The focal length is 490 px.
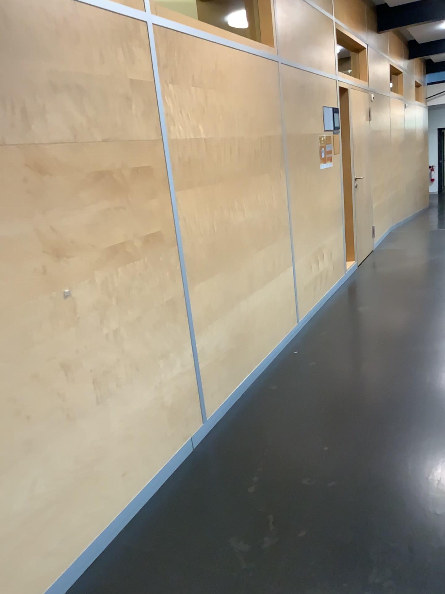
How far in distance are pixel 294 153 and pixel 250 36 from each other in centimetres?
102

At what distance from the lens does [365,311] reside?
4261mm

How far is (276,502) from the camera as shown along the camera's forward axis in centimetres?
210

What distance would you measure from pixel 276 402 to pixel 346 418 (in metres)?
0.44

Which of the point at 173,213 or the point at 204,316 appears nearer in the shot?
the point at 173,213

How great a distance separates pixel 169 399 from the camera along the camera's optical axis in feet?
7.92

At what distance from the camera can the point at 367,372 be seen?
319cm

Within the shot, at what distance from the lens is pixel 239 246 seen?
305cm

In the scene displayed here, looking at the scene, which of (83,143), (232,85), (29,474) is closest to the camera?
(29,474)

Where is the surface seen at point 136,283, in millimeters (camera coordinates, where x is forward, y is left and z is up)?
(2142, 371, 59)

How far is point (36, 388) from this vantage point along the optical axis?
1660mm

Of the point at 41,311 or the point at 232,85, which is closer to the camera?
the point at 41,311

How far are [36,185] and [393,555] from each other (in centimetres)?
178

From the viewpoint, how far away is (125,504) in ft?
6.96

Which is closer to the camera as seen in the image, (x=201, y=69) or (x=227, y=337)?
(x=201, y=69)

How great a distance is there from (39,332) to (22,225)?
0.36m

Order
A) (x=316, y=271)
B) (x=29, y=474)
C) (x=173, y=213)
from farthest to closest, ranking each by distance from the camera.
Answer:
(x=316, y=271), (x=173, y=213), (x=29, y=474)

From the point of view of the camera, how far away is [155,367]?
2.29 metres

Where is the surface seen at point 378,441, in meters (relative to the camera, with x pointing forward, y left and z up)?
(2.43, -0.77, -0.71)

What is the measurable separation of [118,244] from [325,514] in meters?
1.38

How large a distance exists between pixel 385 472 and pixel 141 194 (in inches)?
64.4

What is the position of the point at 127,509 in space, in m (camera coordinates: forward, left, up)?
(2.13, 0.41, -0.91)

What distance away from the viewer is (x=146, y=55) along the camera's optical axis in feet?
7.00
